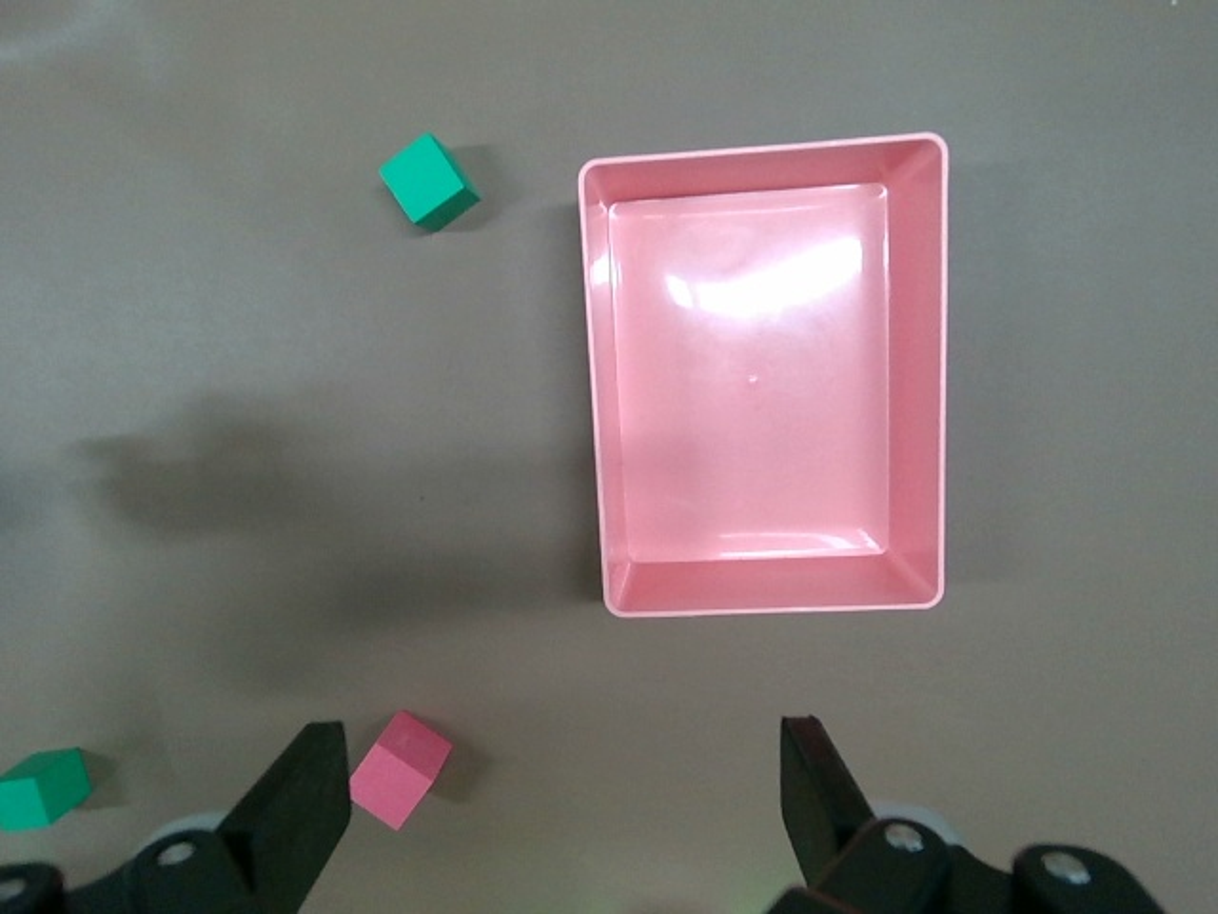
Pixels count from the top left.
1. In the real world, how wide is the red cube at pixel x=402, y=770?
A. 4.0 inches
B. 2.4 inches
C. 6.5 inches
B
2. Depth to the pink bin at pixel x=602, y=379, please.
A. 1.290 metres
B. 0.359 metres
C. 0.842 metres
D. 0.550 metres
D
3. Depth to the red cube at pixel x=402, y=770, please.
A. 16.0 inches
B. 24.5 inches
B
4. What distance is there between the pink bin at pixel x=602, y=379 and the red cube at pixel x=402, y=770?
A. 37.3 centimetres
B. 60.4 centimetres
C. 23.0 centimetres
A
